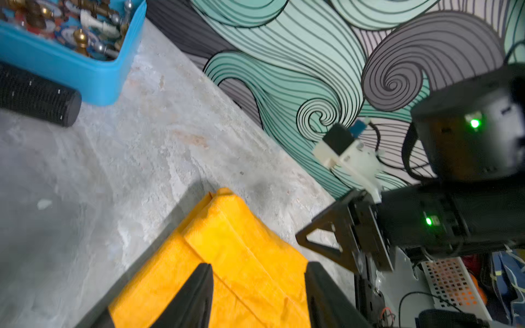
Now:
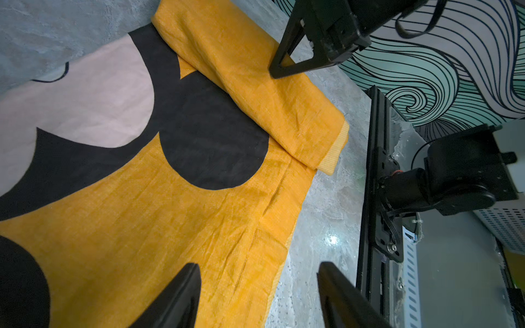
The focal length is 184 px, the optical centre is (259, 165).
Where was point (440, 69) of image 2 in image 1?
hidden
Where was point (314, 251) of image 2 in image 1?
out of view
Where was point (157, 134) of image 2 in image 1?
out of view
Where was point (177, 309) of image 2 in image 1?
on the gripper
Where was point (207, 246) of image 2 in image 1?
out of view
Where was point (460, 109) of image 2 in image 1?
hidden
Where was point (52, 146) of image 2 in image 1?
out of view
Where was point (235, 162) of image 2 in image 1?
out of view
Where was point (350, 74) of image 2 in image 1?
[329, 184]
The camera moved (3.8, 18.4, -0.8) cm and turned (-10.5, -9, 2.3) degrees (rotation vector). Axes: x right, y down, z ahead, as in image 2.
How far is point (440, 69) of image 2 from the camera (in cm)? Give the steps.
Same point in image 1: hidden, so can't triangulate
Depth ≈ 43.2 cm
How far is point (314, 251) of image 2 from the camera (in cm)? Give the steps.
Same point in image 1: out of view, so can't triangulate
Depth ≈ 23.2 cm
